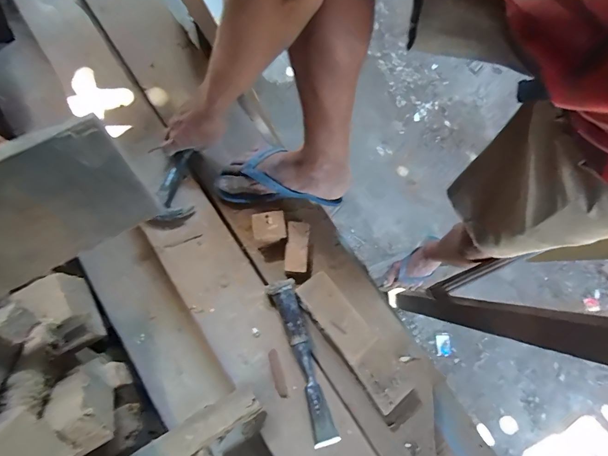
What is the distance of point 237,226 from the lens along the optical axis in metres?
0.639

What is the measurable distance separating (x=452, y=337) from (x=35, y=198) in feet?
6.457

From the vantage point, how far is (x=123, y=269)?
632 mm

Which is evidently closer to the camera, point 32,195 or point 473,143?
point 32,195

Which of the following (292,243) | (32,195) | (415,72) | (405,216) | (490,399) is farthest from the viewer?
(415,72)

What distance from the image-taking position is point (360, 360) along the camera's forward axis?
542mm

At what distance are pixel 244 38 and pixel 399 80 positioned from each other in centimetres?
229.0

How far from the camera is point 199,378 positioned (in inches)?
25.85

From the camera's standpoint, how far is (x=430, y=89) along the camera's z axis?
2401 mm

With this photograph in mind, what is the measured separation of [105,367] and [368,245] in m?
1.690

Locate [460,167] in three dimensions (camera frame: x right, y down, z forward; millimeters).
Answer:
(971, -374, 2235)

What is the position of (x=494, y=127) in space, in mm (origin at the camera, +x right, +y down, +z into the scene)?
(1190, -629, 2250)

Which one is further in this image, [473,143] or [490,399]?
[473,143]

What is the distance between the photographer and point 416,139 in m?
2.296

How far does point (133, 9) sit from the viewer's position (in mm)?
941

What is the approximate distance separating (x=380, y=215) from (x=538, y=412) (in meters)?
1.241

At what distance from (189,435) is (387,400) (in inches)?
10.75

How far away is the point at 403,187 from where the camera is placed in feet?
7.225

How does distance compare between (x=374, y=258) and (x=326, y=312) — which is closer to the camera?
(x=326, y=312)

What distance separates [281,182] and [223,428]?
38.1cm

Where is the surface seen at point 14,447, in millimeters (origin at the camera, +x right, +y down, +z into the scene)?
(-251, 191, 311)

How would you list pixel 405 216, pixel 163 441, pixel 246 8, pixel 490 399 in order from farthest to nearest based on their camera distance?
pixel 405 216 → pixel 490 399 → pixel 163 441 → pixel 246 8

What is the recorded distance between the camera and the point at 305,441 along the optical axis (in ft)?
1.695
